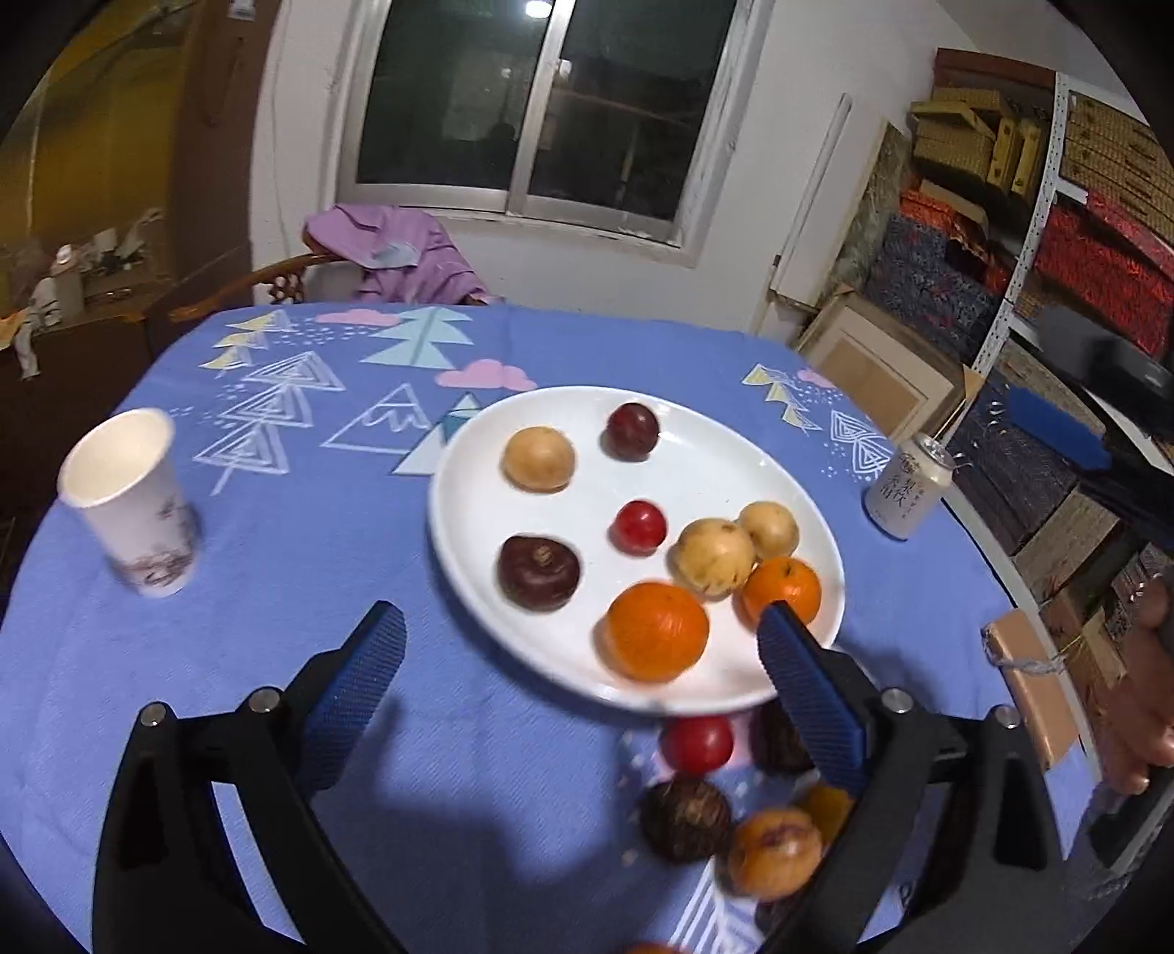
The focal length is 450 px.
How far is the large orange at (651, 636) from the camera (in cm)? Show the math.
True size ~ 4.7 cm
Edge pixels: (625, 678), (683, 588)
Apparent size = sqrt((683 - 625)**2 + (678 - 588)**2) = 107 px
Depth = focal length * true size / apparent size = 450 * 4.7 / 107 = 19.8 cm
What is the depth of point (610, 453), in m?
0.334
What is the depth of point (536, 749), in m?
0.173
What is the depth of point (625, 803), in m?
0.161
